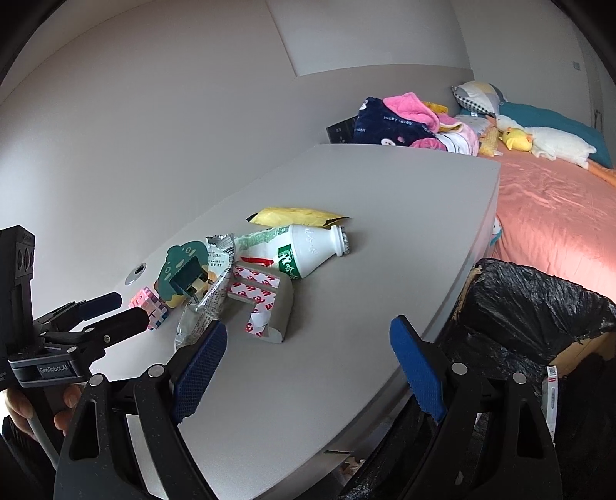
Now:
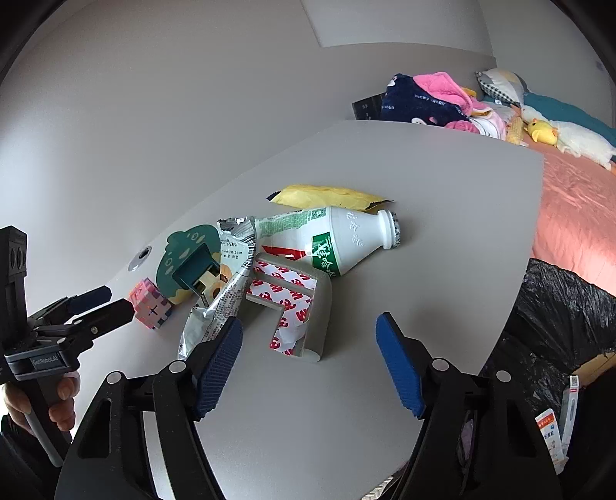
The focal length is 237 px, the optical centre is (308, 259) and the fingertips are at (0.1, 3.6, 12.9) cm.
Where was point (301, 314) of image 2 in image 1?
[269, 306]
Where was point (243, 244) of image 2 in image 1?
[225, 254]
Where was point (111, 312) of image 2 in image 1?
[126, 321]
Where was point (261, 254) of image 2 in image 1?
[239, 261]
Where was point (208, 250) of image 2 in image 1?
[198, 262]
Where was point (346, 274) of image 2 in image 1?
[306, 277]
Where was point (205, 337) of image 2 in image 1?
[188, 338]
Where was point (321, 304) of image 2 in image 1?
[282, 298]
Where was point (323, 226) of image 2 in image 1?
[286, 240]
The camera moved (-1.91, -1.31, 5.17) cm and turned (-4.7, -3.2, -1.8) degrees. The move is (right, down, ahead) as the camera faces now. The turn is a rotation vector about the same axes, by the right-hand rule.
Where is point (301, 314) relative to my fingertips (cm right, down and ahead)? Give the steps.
Same point in image 1: (269, 306)
Lens distortion: small
With the camera's turn undone = (269, 306) rotated by (4.7, 3.2, 1.8) degrees = (282, 285)
Parallax in y = 285 - 314 = -29 px
Pixels from centre = 285 - 259 = 26 px
Depth = (focal length * move down - pixels from centre * move ahead) / parallax = (237 * (-1.31) - 26 * 5.17) / (-29) = (-310.47 - 134.42) / (-29) = -444.89 / (-29) = 15.3 cm
Right of the camera ~ -0.4 cm
Down from the camera ~ 3.7 cm
Offset = (right, down, depth) - fingertips = (-0.4, 3.7, 15.3) - (0.1, 3.6, 12.9) = (-0.5, 0.1, 2.4) cm
Between the fingers? no
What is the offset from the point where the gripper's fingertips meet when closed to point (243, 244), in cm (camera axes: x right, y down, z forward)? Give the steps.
Same point in image 1: (225, 254)
Lens distortion: too large to triangulate
Depth ~ 16.3 cm
Right of the camera = (x - centre x) * depth / focal length = (243 - 308) * 16.3 / 237 = -4.5 cm
Down from the camera = (y - centre y) * depth / focal length = (244 - 259) * 16.3 / 237 = -1.0 cm
Offset = (right, down, depth) - fingertips = (-4.5, -1.0, 16.3) - (0.1, 3.6, 12.9) = (-4.6, -4.6, 3.4) cm
Between the fingers? no
